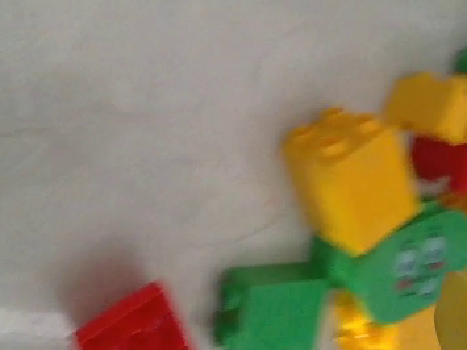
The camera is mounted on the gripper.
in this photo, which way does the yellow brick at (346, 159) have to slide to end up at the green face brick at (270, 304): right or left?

left

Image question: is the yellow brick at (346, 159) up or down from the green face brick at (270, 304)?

up

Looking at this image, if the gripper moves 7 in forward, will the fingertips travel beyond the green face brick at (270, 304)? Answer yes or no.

yes

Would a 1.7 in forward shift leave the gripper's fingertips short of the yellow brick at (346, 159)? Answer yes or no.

yes

